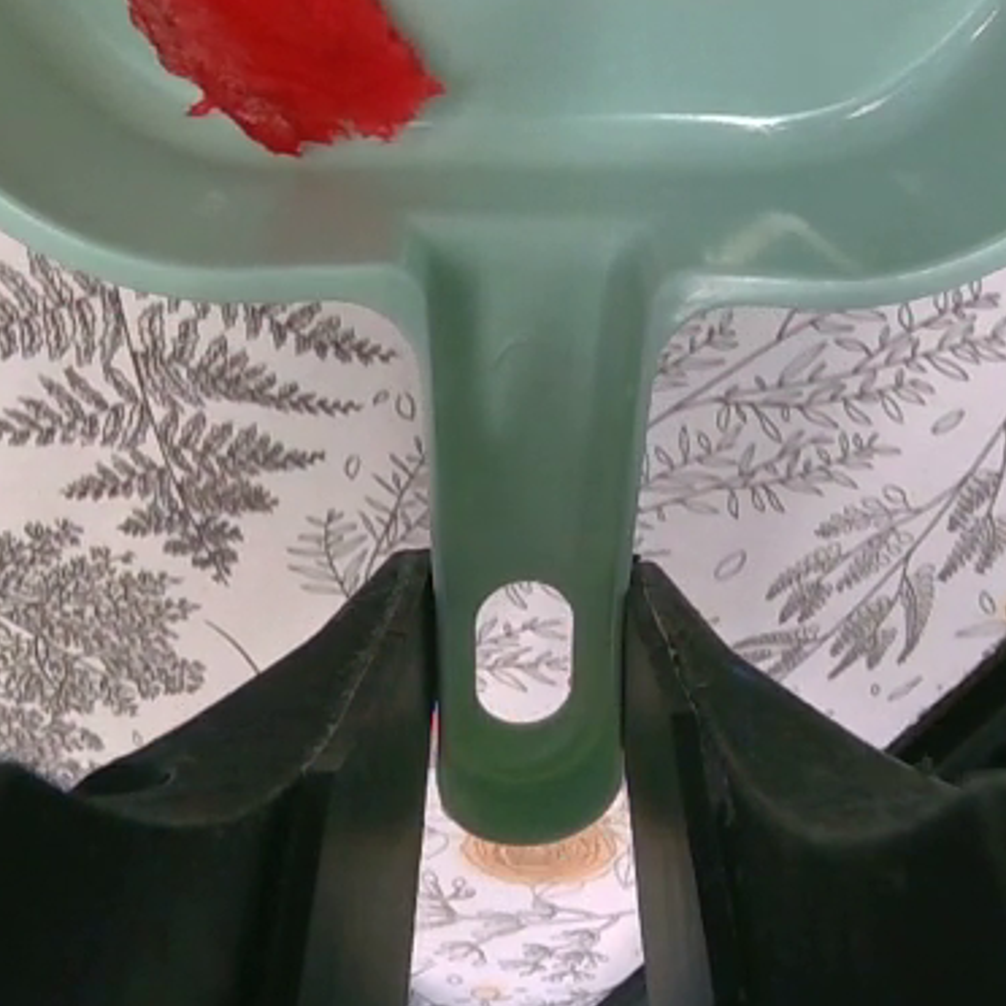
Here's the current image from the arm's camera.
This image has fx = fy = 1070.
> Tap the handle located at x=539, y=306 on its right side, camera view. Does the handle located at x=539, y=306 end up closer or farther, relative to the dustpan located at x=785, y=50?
Farther
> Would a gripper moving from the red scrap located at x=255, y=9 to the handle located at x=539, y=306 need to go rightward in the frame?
Yes
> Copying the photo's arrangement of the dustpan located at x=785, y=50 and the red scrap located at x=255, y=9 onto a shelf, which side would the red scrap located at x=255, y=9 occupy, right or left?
Left
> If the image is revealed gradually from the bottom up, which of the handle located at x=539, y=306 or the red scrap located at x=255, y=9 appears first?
The handle
